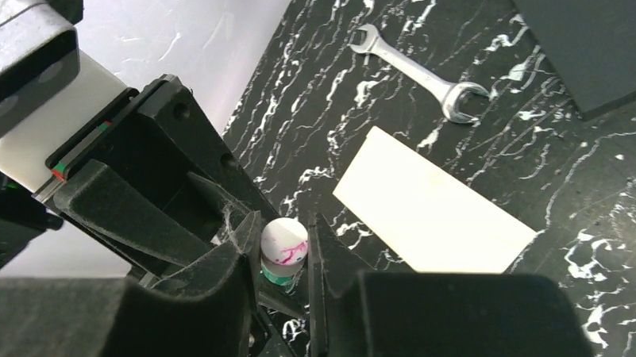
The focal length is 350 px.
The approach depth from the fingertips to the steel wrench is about 24 cm.
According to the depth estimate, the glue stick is 14 cm from the camera.
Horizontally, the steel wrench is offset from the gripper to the right.
